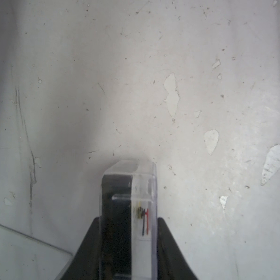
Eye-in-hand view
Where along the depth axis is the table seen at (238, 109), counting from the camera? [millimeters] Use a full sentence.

Along the camera's viewing axis, the table seen at (238, 109) is 128 millimeters out.

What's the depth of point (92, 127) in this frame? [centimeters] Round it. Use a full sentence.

Looking through the camera, point (92, 127) is about 15 centimeters away.

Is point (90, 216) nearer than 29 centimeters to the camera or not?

Yes

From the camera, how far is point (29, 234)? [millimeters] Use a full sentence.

The camera sees point (29, 234) at a depth of 156 millimeters.

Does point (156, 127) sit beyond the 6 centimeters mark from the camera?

Yes

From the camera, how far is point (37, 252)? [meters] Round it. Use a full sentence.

Point (37, 252) has a depth from the camera of 0.15 meters.

